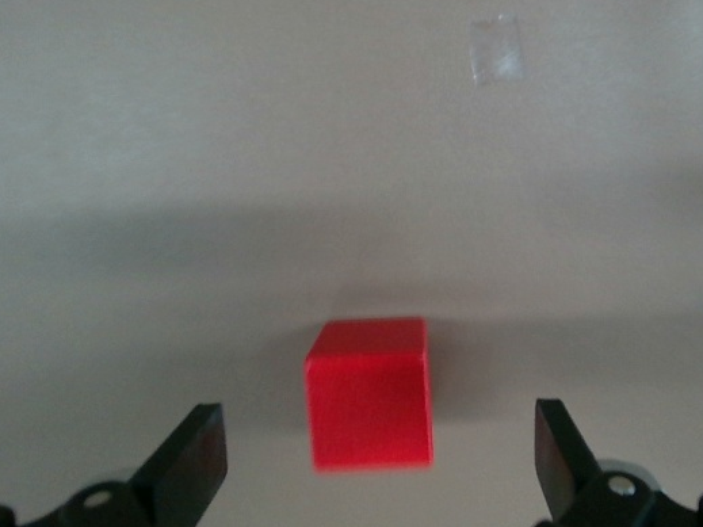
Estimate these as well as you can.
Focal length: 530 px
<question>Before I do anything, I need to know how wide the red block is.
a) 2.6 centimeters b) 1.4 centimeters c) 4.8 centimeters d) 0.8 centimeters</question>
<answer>c)</answer>
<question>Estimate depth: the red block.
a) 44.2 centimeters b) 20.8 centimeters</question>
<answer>b)</answer>
